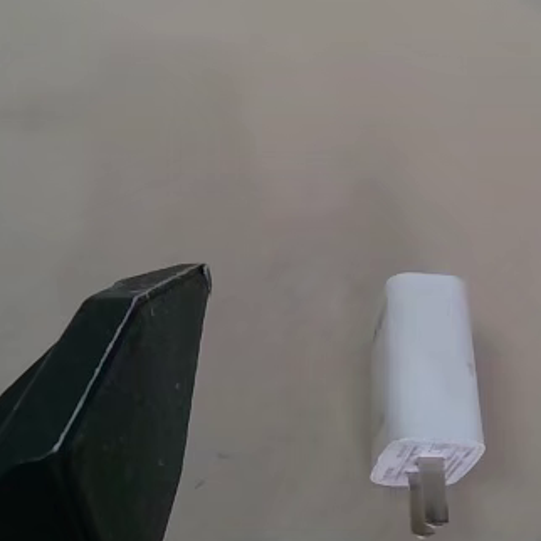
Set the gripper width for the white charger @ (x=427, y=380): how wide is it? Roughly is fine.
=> 3 cm
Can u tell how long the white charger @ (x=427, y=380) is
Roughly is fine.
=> 7 cm
